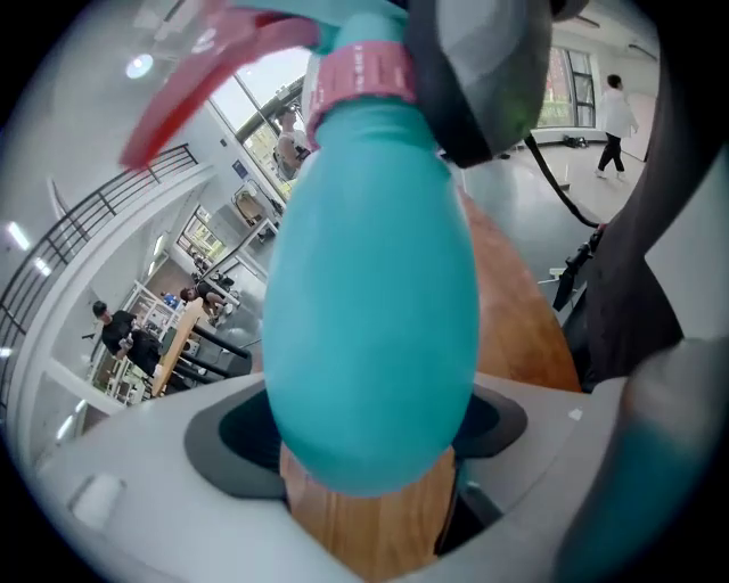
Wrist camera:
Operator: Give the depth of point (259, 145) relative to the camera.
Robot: 295 centimeters
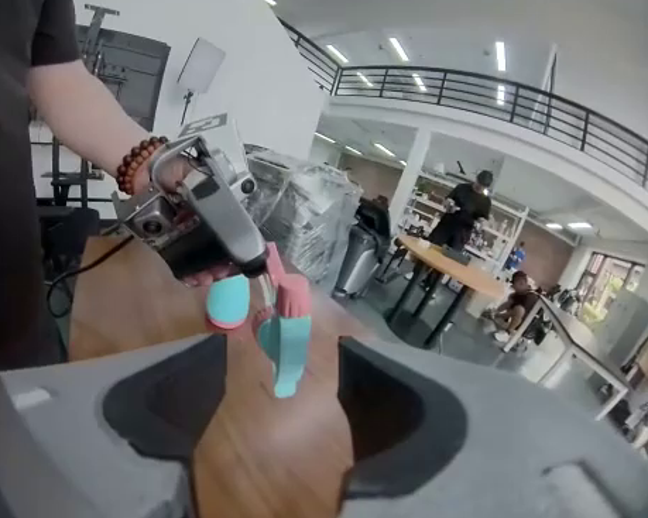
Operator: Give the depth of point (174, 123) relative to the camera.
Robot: 124 centimeters
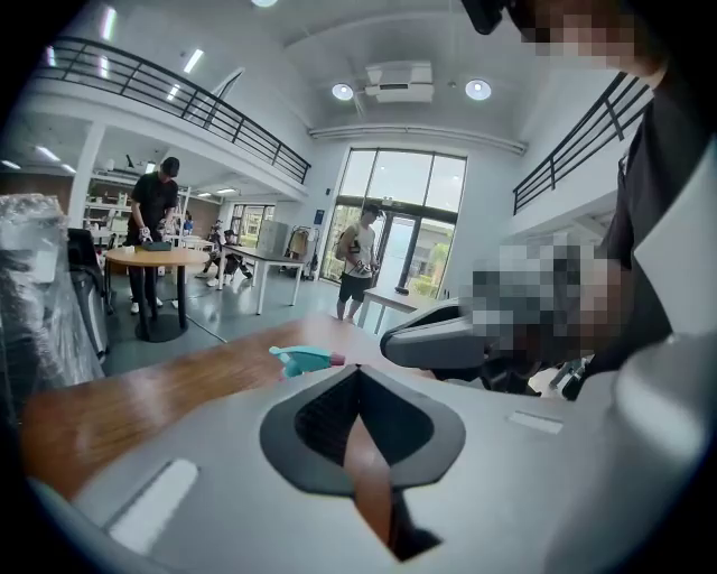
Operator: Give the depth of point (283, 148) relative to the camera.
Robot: 366 centimeters
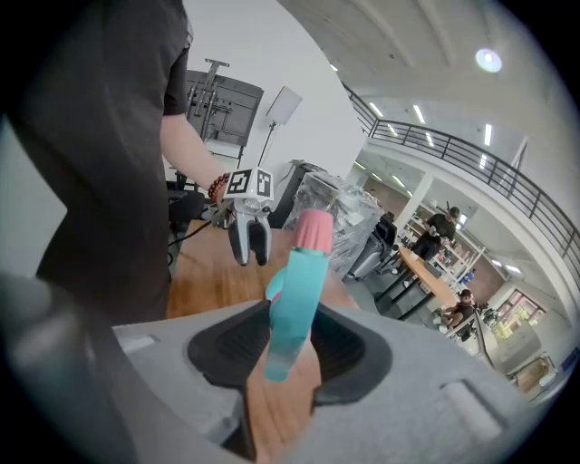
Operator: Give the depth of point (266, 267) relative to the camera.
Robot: 46 centimeters
